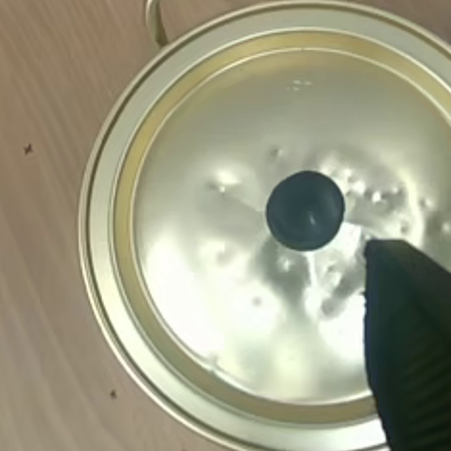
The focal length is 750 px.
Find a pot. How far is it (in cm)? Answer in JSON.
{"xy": [298, 129], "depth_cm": 28.6}
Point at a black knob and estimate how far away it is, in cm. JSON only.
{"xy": [308, 200], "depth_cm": 25.3}
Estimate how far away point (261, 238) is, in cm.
27.3
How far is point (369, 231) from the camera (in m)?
0.27
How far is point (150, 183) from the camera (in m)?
0.28
